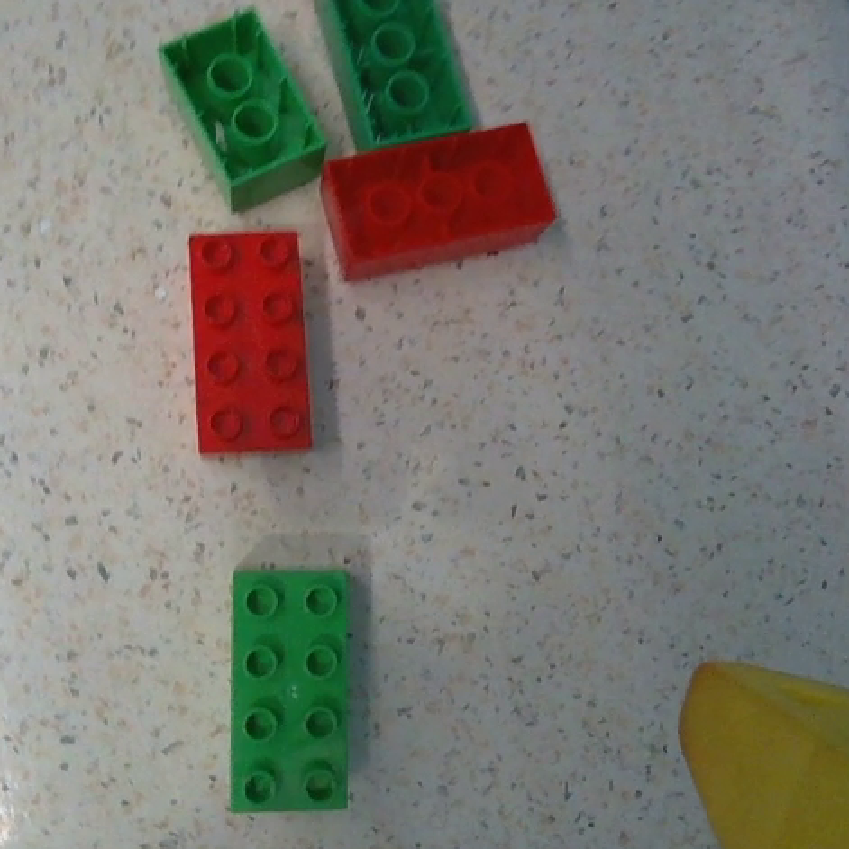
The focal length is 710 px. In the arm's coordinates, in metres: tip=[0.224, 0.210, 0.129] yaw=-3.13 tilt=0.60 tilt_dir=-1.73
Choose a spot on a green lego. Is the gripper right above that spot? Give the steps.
Green lego: pixel (291, 689)
Going straight down, the gripper lands at: (286, 616)
Gap right in the image ≈ 0.002 m
Gap up in the image ≈ -0.020 m
Image right, in the arm's axes = (cos(yaw), sin(yaw)) = (cos(-3.13), sin(-3.13)) = (-1.000, -0.012)
Image up, in the arm's axes = (-sin(yaw), cos(yaw)) = (0.012, -1.000)
Move = gap right × image right + gap up × image up = 0.002 × (-1.000, -0.012) + (-0.020) × (0.012, -1.000) = (-0.002, 0.020) m
Goal = tip + move = (0.224, 0.210) + (-0.002, 0.020) = (0.222, 0.230) m
Distance to move = √((-0.002)² + 0.020²) = 0.02010 m
Lined up (within 0.02 m)? 0.02010 ≥ 0.02, so no
